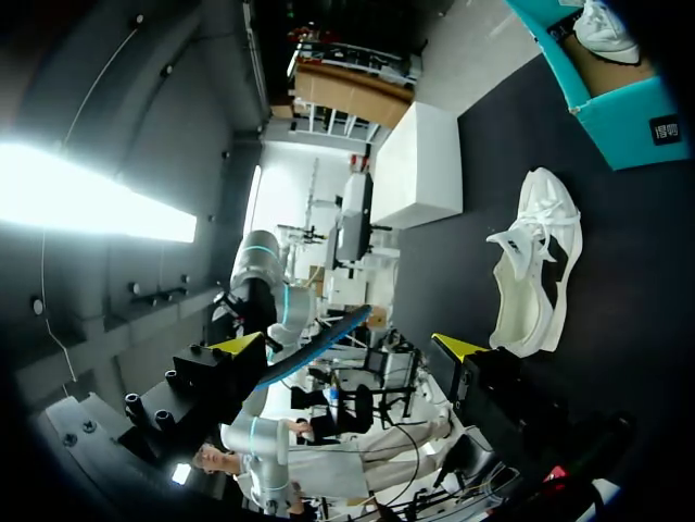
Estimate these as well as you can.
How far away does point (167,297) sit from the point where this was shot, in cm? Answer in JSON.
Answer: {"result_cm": 261}
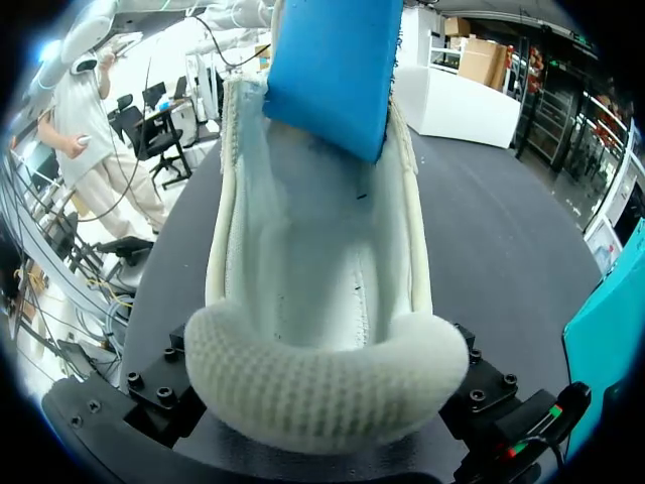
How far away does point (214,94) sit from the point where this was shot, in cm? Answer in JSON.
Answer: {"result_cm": 149}
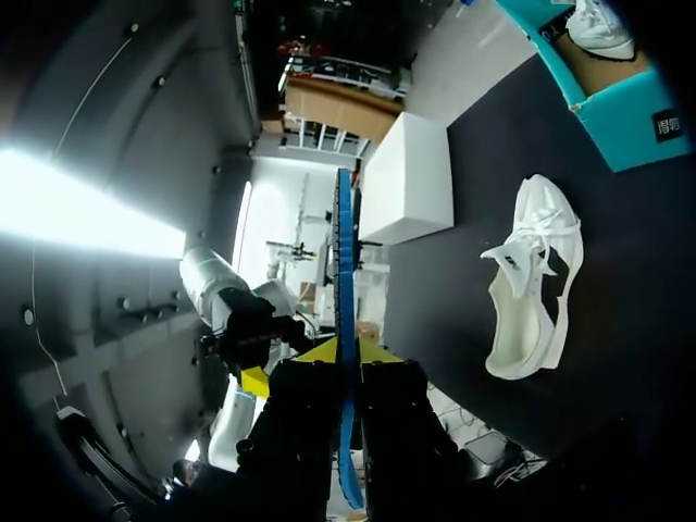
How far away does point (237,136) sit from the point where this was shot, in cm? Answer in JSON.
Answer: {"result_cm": 405}
